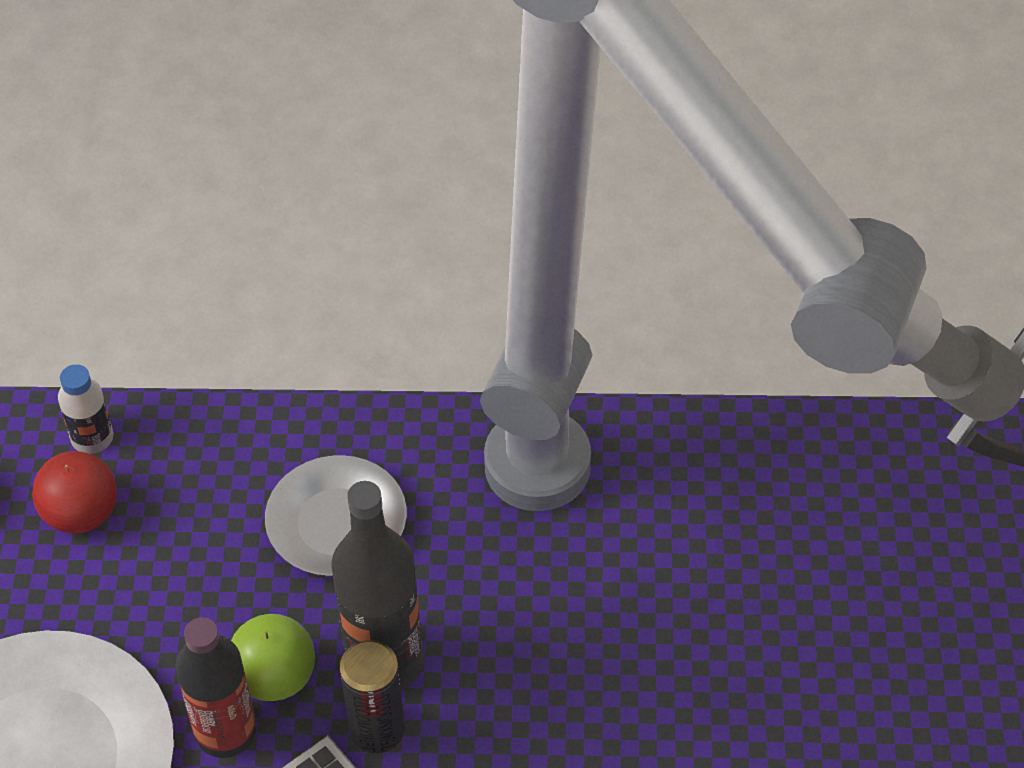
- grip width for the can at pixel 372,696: 0.05 metres
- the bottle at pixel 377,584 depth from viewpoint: 2.09 metres
